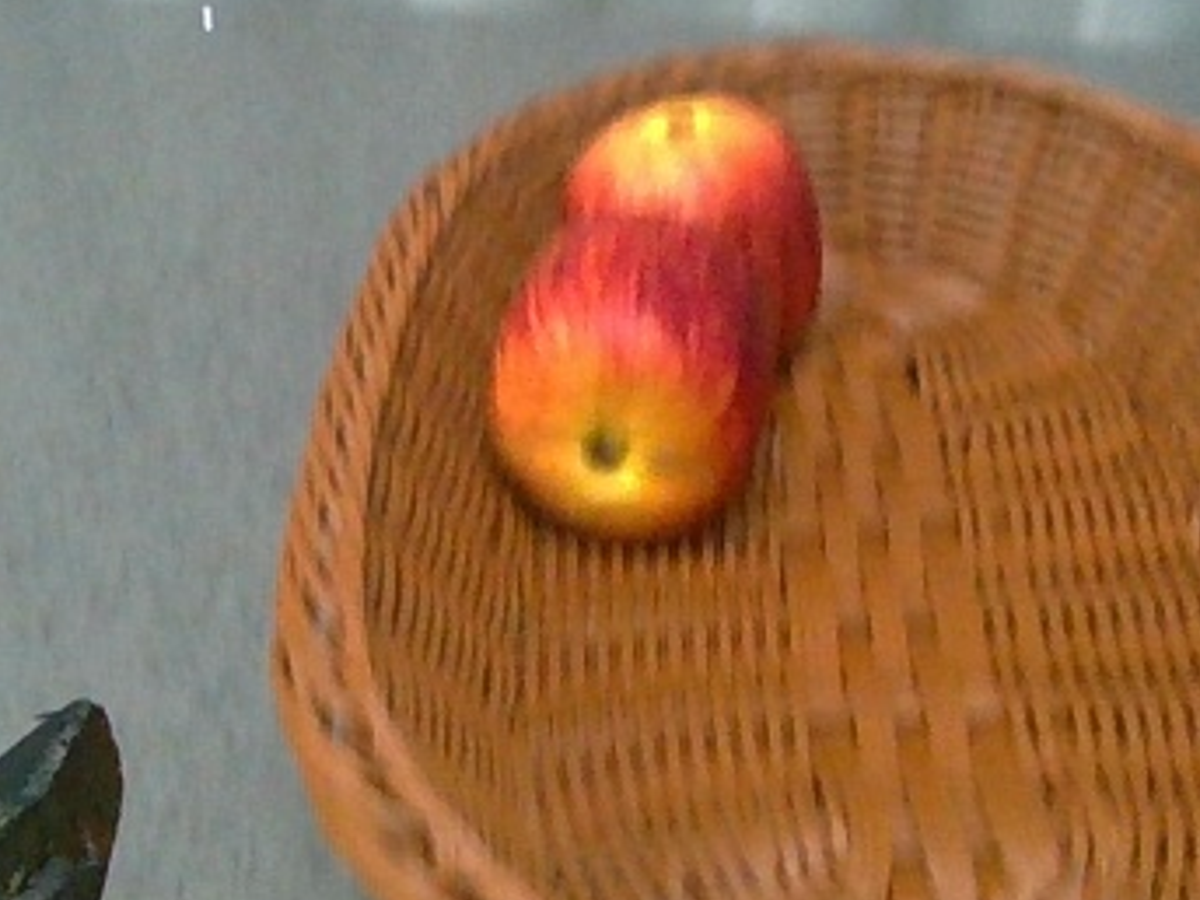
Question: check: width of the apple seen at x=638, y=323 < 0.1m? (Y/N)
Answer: Y

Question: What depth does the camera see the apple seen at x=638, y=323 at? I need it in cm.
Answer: 30cm

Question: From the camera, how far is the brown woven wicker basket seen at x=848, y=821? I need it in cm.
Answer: 26cm

